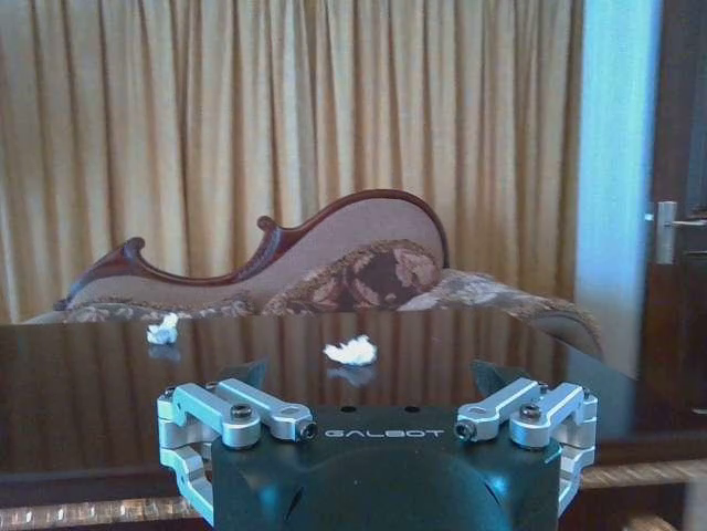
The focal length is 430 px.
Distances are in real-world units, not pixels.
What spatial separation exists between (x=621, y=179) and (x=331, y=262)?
128.7cm

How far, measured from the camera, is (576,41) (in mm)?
2449

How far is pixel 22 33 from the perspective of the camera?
2.160 metres

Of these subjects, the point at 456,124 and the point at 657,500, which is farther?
the point at 456,124

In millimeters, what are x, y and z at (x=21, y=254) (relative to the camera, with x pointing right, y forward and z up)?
(-1737, 2270, 71)

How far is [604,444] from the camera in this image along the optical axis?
0.334 meters

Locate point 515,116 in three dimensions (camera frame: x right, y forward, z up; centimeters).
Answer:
(95.0, 245.4, 86.6)

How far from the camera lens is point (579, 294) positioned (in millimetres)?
2139

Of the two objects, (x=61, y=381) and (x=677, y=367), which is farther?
(x=677, y=367)

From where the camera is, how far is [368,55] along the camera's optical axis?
2.375 metres

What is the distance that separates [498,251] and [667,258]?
97.2cm

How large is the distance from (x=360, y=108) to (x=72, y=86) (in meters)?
1.509

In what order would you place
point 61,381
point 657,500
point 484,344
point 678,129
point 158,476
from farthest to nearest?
point 678,129 → point 484,344 → point 61,381 → point 657,500 → point 158,476

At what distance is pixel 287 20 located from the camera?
7.413ft

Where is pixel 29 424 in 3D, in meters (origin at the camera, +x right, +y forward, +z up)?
(-0.279, 0.374, -0.136)

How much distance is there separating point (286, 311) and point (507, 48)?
6.496ft

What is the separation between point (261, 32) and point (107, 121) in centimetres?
93.5

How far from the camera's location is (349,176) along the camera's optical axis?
7.918 feet

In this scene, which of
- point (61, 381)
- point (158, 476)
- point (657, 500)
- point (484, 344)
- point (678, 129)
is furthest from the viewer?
point (678, 129)

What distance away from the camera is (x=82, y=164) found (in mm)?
2263

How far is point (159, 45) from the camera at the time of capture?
2222 mm

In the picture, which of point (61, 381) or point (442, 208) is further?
point (442, 208)

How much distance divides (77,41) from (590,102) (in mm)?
2564
